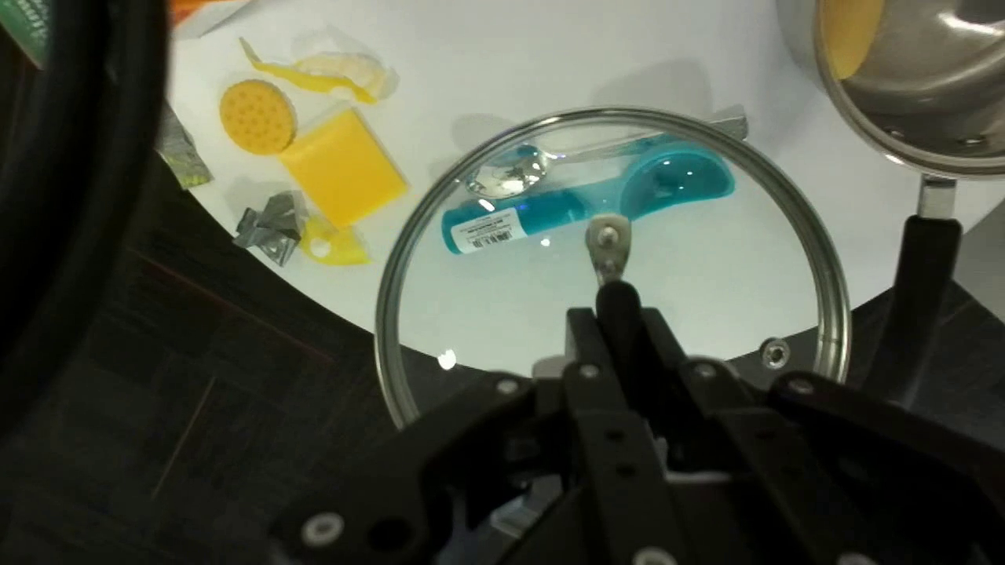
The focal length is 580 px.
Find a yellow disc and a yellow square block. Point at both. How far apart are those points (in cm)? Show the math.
Yellow disc: at (256, 112), depth ≈ 37.5 cm
Yellow square block: at (336, 162), depth ≈ 38.6 cm
Offset across the image ≈ 5.7 cm
Depth offset = 38.6 − 37.5 = 1.1 cm
Straight-line distance = √(offset across the image² + depth offset²) = √(5.7² + 1.1²) = 5.8 cm
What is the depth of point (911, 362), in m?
0.28
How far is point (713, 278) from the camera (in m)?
0.40
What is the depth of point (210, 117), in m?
0.38
